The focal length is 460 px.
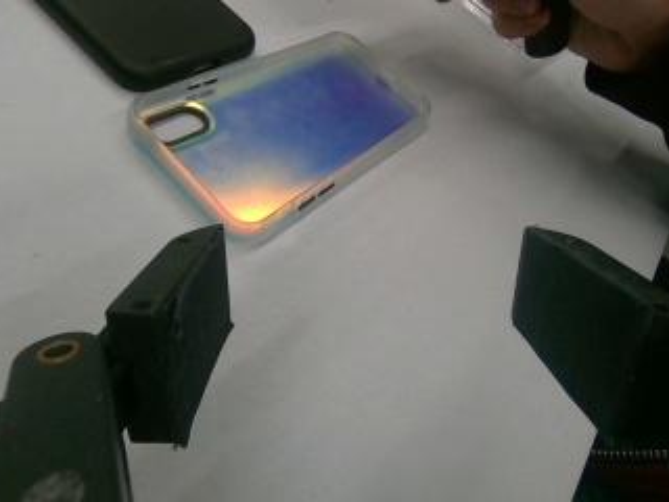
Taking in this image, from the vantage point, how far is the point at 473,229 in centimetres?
22.6

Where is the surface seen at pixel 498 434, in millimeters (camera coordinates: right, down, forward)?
(62, 69, 171)

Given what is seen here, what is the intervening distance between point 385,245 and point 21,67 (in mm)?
165

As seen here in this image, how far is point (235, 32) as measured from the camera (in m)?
0.223

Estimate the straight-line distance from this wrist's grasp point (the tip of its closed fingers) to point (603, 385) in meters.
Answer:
0.055

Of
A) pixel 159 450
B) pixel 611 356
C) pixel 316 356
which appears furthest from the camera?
pixel 316 356

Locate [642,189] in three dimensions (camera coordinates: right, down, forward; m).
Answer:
(0.209, -0.042, 0.310)

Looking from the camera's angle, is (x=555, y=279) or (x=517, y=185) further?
(x=517, y=185)

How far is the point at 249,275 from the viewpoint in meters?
0.168

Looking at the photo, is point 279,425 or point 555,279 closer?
point 555,279

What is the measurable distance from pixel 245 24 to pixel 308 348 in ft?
0.555

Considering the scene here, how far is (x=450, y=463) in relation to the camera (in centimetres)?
15.9

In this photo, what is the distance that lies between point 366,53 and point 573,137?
155 millimetres

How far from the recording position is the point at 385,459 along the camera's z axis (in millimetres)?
151

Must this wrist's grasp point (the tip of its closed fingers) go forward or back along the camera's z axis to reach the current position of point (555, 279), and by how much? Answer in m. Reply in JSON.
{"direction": "back", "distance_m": 0.022}

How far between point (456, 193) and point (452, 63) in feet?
0.388

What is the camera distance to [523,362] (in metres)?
0.193

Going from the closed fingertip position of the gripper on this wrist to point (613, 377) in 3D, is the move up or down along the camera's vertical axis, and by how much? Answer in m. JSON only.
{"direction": "down", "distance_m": 0.019}

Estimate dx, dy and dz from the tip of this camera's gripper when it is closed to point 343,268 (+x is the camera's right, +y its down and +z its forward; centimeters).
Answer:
(-0.4, 0.5, 7.3)

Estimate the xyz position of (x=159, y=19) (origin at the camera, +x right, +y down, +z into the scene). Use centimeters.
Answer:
(-8.1, -10.7, 20.8)

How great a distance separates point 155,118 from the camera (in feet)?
0.621

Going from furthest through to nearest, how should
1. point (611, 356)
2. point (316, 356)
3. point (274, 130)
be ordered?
point (274, 130)
point (316, 356)
point (611, 356)

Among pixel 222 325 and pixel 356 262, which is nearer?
pixel 222 325

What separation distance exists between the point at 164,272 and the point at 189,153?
0.399 feet

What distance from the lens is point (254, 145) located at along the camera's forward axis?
0.661 ft

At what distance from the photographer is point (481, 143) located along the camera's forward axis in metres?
0.268
